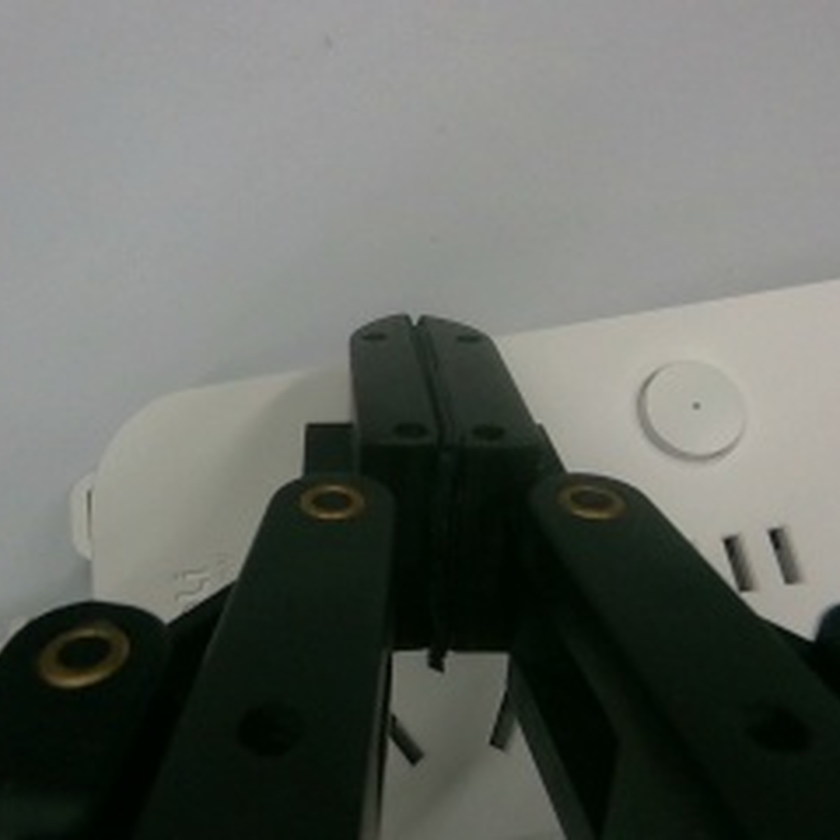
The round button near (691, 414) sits 10.9 centimeters from the camera.
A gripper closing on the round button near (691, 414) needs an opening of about 1.4 centimeters.
